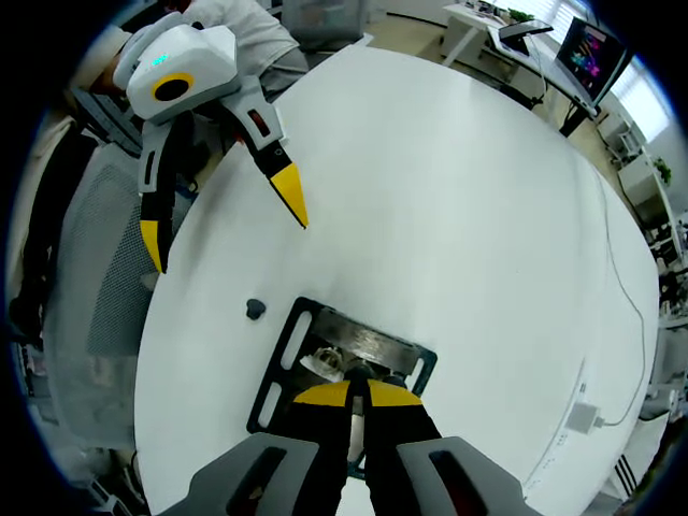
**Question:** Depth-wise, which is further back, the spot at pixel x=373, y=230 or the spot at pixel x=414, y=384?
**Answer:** The spot at pixel x=373, y=230

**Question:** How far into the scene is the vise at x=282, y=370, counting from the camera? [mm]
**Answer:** 183 millimeters

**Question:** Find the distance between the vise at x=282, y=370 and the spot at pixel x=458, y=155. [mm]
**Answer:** 306 millimeters

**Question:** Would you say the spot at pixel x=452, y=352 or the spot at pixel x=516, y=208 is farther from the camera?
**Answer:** The spot at pixel x=516, y=208

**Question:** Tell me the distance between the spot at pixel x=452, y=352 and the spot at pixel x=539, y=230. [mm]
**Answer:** 195 millimeters

